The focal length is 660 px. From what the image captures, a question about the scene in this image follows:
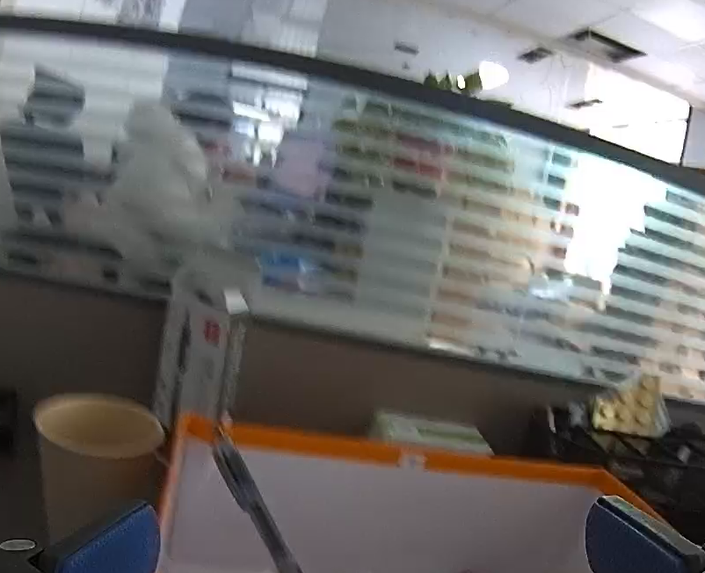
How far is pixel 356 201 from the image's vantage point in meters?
0.538

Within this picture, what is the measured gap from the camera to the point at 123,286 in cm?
52.9

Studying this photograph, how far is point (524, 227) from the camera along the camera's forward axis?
0.553m

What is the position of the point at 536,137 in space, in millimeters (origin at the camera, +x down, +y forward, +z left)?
(-130, 541, -157)

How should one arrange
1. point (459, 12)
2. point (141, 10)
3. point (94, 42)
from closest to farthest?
point (94, 42), point (141, 10), point (459, 12)

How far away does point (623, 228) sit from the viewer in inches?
22.14

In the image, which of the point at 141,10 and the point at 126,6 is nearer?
the point at 126,6

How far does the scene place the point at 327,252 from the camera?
1.779 feet

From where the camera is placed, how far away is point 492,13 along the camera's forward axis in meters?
4.738

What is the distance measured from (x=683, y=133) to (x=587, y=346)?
18.435ft

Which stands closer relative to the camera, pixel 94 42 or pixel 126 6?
pixel 94 42

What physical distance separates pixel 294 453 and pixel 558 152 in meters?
0.347

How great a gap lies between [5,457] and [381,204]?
1.201ft

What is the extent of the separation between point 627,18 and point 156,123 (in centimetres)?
431.6

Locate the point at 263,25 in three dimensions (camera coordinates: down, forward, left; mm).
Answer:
(-2056, 4834, 704)

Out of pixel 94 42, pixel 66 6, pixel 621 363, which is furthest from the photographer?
pixel 66 6

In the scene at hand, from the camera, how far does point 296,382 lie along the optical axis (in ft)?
1.793

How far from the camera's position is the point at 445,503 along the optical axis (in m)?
0.402

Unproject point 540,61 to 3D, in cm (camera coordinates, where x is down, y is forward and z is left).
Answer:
(-194.0, 521.9, -157.5)

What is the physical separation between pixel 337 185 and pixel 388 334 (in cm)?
13.3

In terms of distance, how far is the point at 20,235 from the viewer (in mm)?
514

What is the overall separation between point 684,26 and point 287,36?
2.941 metres

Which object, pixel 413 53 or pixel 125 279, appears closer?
pixel 125 279
